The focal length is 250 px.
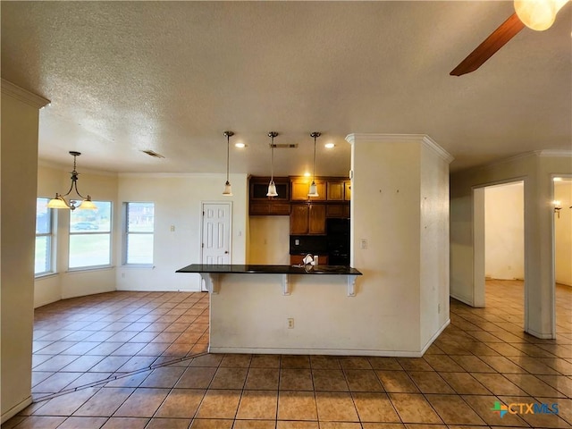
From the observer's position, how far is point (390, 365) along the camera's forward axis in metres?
2.72

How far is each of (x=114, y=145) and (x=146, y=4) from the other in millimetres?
2817

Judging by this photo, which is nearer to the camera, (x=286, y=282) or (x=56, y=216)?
(x=286, y=282)

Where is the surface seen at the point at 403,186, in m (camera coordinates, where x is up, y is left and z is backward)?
(0.33, -1.37, -2.95)

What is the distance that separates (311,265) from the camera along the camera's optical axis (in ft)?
9.89

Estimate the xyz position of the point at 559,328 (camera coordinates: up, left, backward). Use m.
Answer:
(-1.69, -4.05, -3.73)

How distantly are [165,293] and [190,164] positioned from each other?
2.87 meters

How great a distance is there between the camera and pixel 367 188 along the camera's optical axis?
296 centimetres

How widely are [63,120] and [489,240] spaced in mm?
9328

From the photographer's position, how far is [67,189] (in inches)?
192

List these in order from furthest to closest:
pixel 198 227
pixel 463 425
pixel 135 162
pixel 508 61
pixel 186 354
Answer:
pixel 198 227
pixel 135 162
pixel 186 354
pixel 463 425
pixel 508 61

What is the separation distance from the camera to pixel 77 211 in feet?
16.6

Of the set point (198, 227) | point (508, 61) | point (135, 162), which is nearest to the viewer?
point (508, 61)

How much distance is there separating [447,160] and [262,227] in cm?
390

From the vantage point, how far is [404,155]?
2.95 meters

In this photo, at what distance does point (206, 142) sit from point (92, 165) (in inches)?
121

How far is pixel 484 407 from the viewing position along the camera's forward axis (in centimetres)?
209

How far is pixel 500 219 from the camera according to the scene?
709cm

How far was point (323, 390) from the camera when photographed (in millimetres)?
2309

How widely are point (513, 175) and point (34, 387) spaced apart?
6.29 metres

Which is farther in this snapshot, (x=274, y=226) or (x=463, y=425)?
(x=274, y=226)

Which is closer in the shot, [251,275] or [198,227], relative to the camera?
[251,275]

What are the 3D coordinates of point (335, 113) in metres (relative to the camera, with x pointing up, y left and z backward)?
(0.93, -0.46, -2.35)
